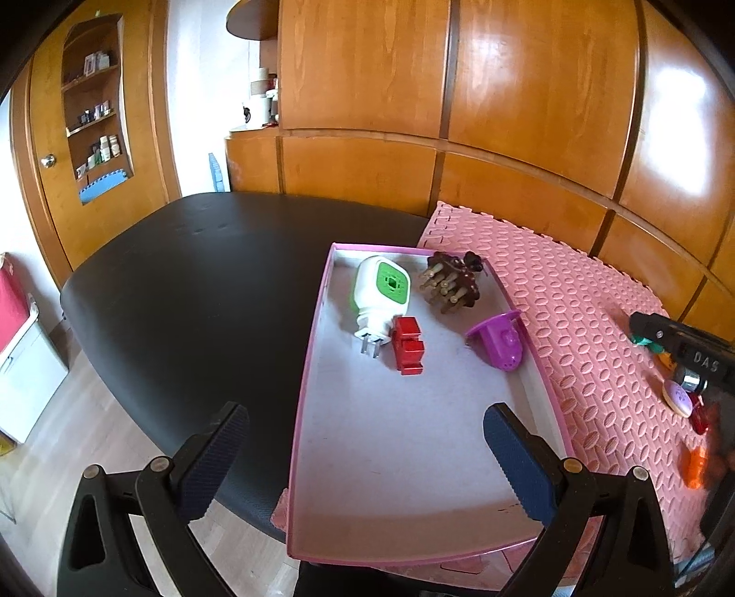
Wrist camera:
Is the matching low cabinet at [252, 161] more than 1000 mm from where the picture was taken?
nope
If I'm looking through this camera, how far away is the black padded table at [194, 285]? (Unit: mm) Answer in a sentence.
In camera coordinates, the black padded table at [194, 285] has a depth of 363 mm.
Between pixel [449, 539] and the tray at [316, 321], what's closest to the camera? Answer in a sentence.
Pixel [449, 539] and the tray at [316, 321] differ in depth, and the closer of them is pixel [449, 539].
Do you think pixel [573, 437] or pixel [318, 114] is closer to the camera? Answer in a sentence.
For pixel [573, 437] versus pixel [318, 114], closer to the camera is pixel [573, 437].
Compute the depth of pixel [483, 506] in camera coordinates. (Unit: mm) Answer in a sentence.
The range from the camera to pixel [483, 506] is 148 mm.
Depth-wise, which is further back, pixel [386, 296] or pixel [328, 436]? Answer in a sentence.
Of pixel [386, 296] and pixel [328, 436], the one sitting further away is pixel [386, 296].
